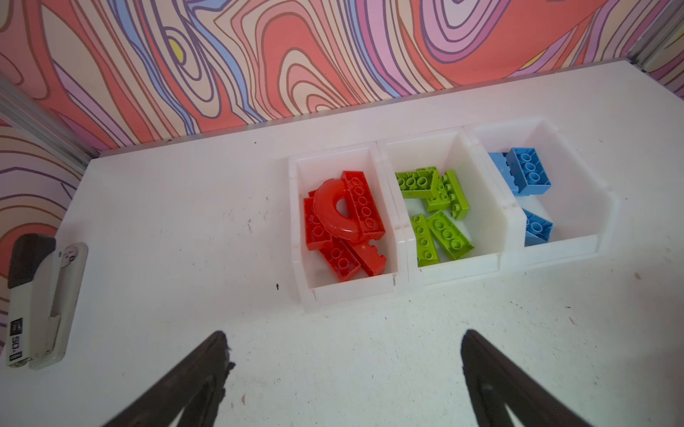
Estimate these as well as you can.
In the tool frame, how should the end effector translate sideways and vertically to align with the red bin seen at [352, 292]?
1.1 cm right; 11.1 cm down
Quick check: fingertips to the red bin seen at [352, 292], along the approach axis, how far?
14.0 cm
